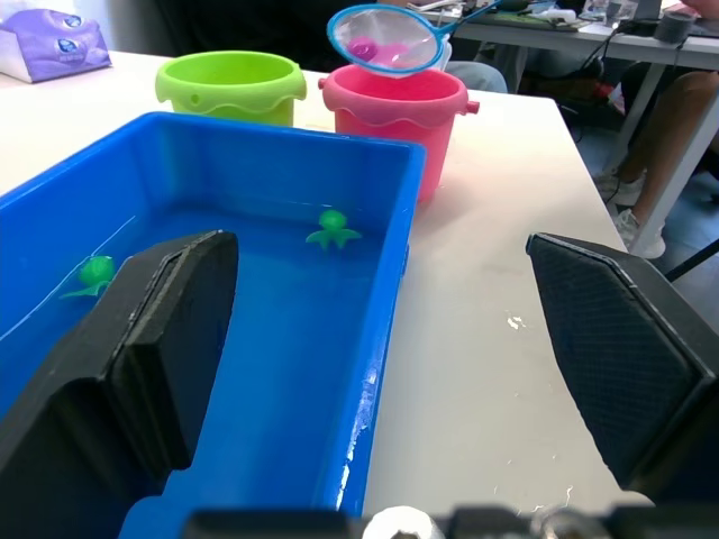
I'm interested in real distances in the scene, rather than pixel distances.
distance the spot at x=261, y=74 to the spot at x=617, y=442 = 387 millimetres.
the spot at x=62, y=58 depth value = 606 millimetres.
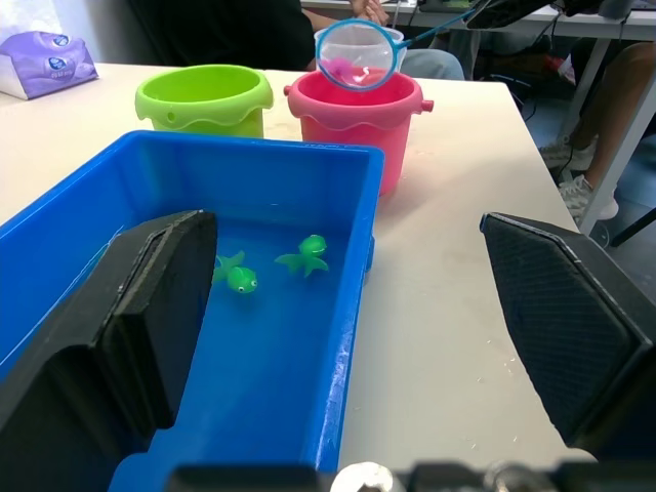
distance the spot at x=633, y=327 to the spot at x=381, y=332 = 195 millimetres.
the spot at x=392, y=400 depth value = 212 millimetres.
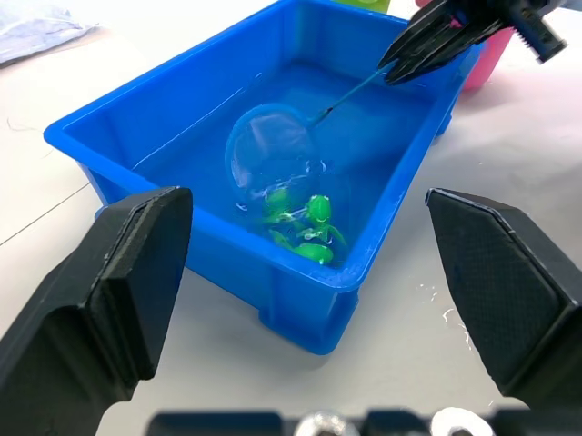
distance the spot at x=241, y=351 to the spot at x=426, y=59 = 224 millimetres.
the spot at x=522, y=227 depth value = 67 millimetres.
